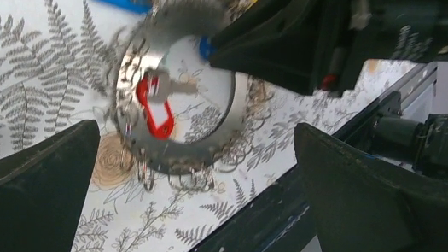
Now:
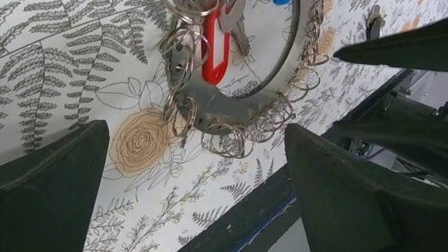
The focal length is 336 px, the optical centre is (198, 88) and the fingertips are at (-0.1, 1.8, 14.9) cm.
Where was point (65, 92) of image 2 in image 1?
[43, 119]
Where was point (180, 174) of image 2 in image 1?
[155, 190]
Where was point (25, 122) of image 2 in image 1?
[15, 141]
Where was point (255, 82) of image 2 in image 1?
[208, 125]
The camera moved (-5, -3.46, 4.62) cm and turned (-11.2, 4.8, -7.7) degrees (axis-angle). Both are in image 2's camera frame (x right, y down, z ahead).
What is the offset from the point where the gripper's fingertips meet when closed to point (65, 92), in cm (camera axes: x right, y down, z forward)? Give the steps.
In image 1: (43, 119)
Lens distortion: small
With the camera's turn undone = (43, 119) rotated by (11.2, -4.8, 7.7) degrees = (8, 29)
Parallax in y = 29 - 92 = -63 px
Pixels from centre = 29 - 88 = -59 px
Depth = (focal length · move down - pixels from centre · move ahead) / parallax = (336 · (-3.46) - (-59) · 4.62) / (-63) = (-1162.56 - (-272.58)) / (-63) = -889.98 / (-63) = 14.1 cm
Right of the camera = (x - centre x) · depth / focal length = (65 - 198) · 14.1 / 336 = -5.6 cm
Down from the camera = (y - centre y) · depth / focal length = (92 - 88) · 14.1 / 336 = 0.2 cm
From the fingertips = (right, down, depth) - fingertips = (-5.6, 0.2, 14.1) - (-0.1, 1.8, 14.9) = (-5.5, -1.6, -0.8) cm
Between the fingers? no
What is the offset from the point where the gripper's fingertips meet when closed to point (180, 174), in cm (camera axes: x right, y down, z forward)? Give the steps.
In image 1: (155, 190)
Lens distortion: small
With the camera's turn undone = (155, 190) rotated by (11.2, -4.8, 7.7) degrees = (119, 114)
Parallax in x = 119 - 180 = -61 px
Pixels from centre = 119 - 198 = -79 px
Depth = (focal length · move right - pixels from centre · move ahead) / parallax = (336 · (-5) - (-79) · 4.62) / (-61) = (-1680 - (-364.98)) / (-61) = -1315.02 / (-61) = 21.6 cm
Right of the camera = (x - centre x) · depth / focal length = (180 - 198) · 21.6 / 336 = -1.2 cm
Down from the camera = (y - centre y) · depth / focal length = (174 - 88) · 21.6 / 336 = 5.5 cm
From the fingertips = (right, down, depth) - fingertips = (-1.2, 5.5, 21.6) - (-0.1, 1.8, 14.9) = (-1.1, 3.7, 6.7) cm
Between the fingers? no
